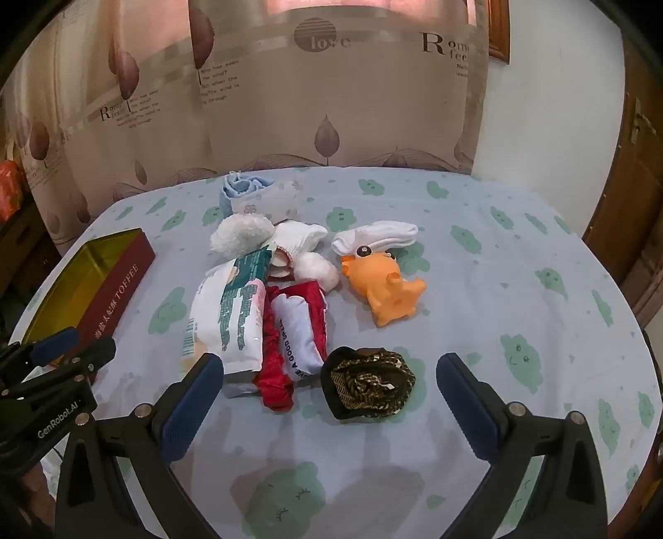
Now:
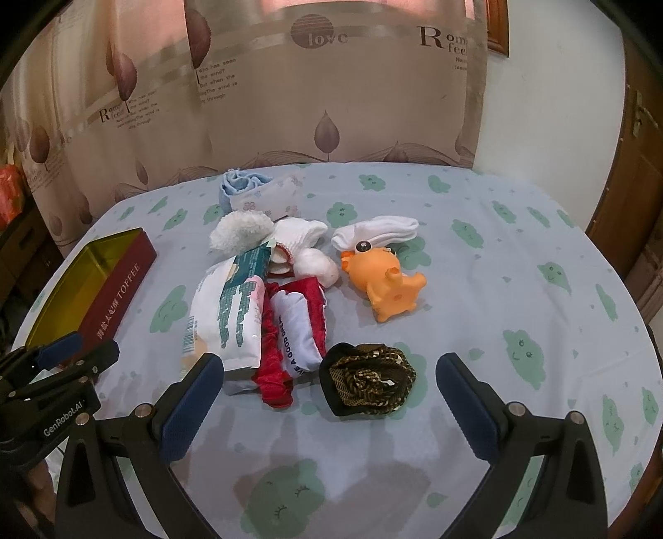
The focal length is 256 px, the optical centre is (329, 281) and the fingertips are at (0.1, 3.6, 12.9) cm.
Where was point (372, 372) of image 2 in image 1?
[372, 376]
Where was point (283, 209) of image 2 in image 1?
[283, 212]
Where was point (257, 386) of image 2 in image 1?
[258, 389]
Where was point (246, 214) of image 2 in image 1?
[247, 217]
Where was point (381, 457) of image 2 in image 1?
[377, 461]
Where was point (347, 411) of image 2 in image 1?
[348, 414]
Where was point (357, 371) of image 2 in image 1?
[358, 374]
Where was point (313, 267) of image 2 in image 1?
[314, 271]
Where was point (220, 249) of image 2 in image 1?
[220, 251]
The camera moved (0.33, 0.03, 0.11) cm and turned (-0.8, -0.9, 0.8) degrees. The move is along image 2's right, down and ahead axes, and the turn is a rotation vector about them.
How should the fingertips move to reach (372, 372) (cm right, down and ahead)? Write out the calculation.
In image 1: (372, 376)
Lens distortion: small
With the camera's turn undone = (372, 376) rotated by (0.8, 0.9, -0.8) degrees = (377, 372)
Disparity in x = 377 - 372 = 5 px, too small to triangulate
Depth by eye ≈ 16.8 cm
Right of the camera ≈ 3.0 cm
Down from the camera ≈ 6.3 cm
From the fingertips = (right, down, depth) - fingertips = (3.0, 6.3, 16.8) - (0.1, 3.6, 12.9) = (2.9, 2.7, 3.9) cm
Is that point where the fingertips would close? no
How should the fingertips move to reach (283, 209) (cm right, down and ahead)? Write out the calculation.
In image 1: (283, 212)
Lens distortion: small
With the camera's turn undone = (283, 212) rotated by (0.8, 0.9, -0.8) degrees = (286, 209)
Disparity in x = 286 - 283 = 3 px, too small to triangulate
Depth by eye ≈ 29.6 cm
Right of the camera ≈ -5.6 cm
Down from the camera ≈ -8.7 cm
From the fingertips = (right, down, depth) - fingertips = (-5.6, -8.7, 29.6) - (0.1, 3.6, 12.9) = (-5.7, -12.3, 16.7) cm
Is that point where the fingertips would close? no
